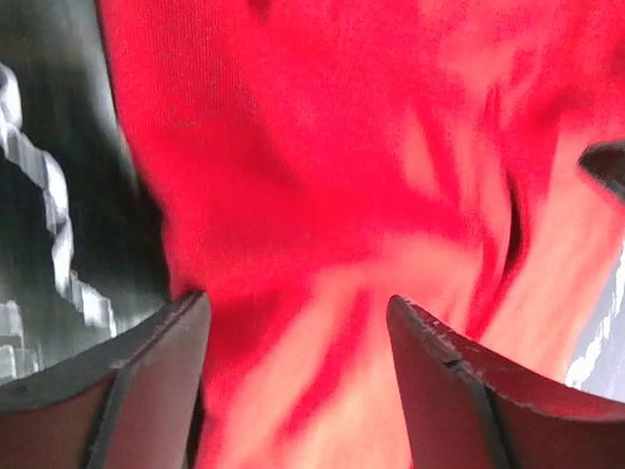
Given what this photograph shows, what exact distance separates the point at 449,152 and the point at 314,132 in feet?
0.194

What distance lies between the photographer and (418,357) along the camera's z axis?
10.6cm

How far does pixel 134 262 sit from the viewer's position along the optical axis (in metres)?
0.138

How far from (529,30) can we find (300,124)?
100mm

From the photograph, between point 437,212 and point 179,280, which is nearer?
point 179,280

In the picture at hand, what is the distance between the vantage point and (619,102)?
209 millimetres

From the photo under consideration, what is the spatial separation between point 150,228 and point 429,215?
0.098m

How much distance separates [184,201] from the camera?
0.134 m

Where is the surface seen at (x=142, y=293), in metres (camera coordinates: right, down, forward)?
(-0.050, 0.018, 0.143)

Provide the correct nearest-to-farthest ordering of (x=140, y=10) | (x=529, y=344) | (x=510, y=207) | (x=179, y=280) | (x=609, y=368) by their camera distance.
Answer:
(x=140, y=10)
(x=179, y=280)
(x=510, y=207)
(x=529, y=344)
(x=609, y=368)

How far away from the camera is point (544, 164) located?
0.671ft

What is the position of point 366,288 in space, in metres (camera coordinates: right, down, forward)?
(0.019, 0.020, 0.177)

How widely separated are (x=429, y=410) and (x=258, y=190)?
3.03 inches

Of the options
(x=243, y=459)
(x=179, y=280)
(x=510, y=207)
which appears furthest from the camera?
(x=510, y=207)

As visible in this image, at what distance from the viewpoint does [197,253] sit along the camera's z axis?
5.53 inches

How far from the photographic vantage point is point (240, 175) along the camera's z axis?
139mm

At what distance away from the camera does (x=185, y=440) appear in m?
0.120

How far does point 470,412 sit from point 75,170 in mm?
105

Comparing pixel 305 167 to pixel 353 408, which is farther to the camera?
pixel 353 408

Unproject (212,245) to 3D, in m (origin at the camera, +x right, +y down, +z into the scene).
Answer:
(-0.029, 0.003, 0.141)

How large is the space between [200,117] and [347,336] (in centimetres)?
9.7

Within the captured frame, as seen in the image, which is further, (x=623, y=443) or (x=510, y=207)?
(x=510, y=207)

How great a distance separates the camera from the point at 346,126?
5.91 inches
